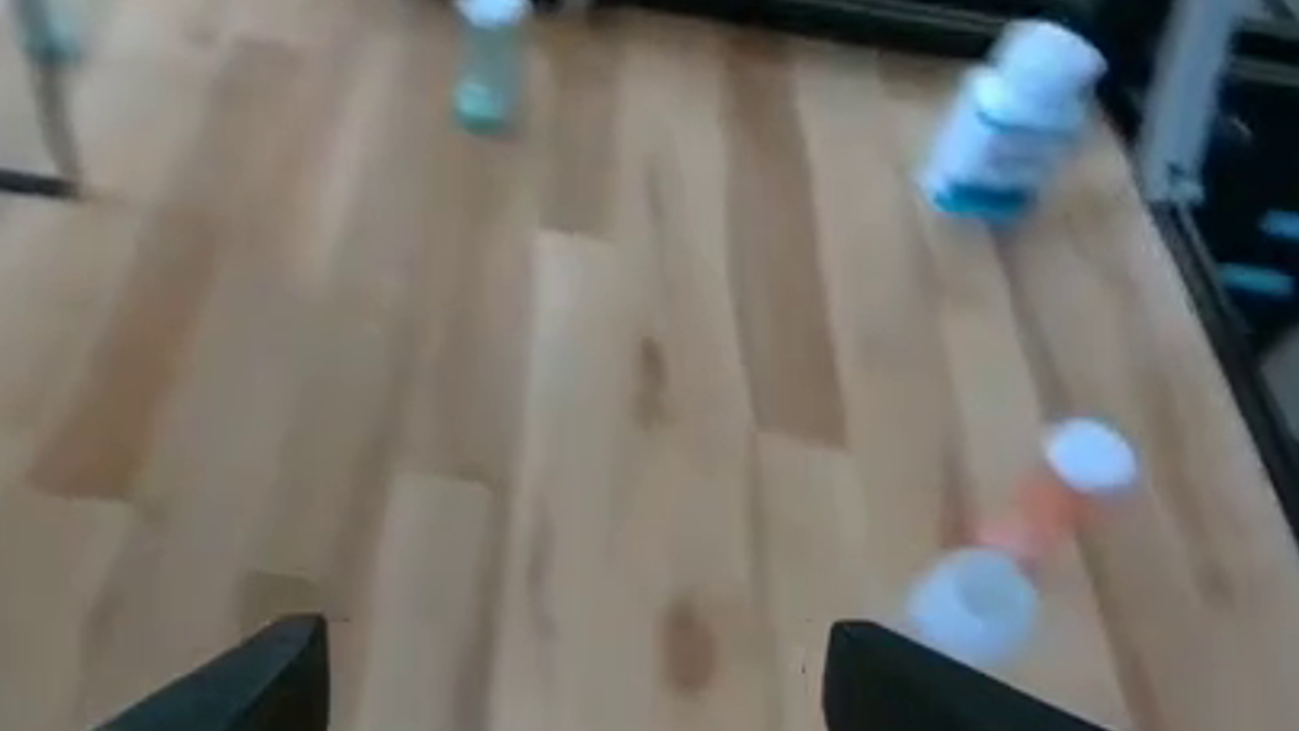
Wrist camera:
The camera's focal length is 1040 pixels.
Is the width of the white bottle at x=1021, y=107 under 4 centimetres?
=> no
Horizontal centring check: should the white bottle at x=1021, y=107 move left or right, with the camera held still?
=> left
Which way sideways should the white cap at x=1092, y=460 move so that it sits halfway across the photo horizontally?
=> left
